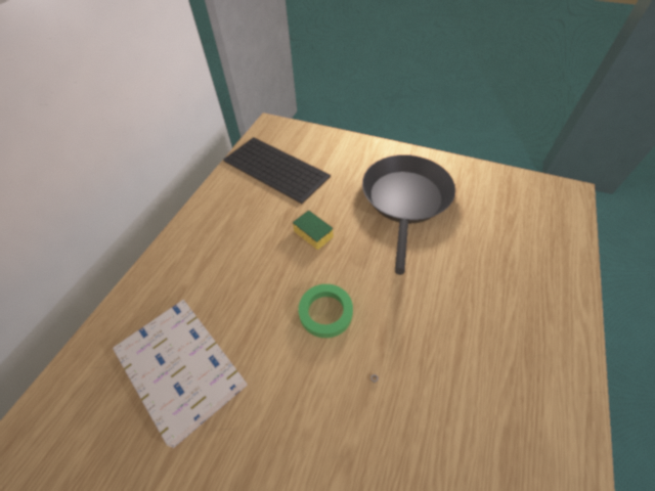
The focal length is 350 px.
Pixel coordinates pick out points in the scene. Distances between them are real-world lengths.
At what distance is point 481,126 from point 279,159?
1918 mm

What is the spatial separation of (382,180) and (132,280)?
0.68 m

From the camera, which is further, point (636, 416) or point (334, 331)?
point (636, 416)

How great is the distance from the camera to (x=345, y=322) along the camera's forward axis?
71.9 cm

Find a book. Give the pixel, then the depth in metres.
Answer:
(178, 372), 0.662 metres

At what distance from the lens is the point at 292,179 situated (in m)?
0.98

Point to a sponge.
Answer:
[313, 229]

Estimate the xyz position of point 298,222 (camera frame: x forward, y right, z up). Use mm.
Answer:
(863, -71, 56)

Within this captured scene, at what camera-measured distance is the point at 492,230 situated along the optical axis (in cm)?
88.0

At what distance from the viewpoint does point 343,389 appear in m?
0.67

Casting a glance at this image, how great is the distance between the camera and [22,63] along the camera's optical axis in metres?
0.68

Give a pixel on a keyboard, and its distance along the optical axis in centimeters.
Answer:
(277, 170), 100.7 centimeters

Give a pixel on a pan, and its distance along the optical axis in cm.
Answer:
(407, 193), 95.7 cm

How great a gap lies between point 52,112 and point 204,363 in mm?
625

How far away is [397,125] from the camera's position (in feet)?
8.07

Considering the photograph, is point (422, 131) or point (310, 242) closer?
point (310, 242)

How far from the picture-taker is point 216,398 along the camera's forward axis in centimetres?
63.3

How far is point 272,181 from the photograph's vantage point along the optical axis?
0.98 meters

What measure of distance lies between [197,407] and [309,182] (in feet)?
1.99

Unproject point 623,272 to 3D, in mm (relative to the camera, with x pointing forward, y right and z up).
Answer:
(1714, 1432, -131)

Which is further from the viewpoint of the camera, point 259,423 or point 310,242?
point 310,242
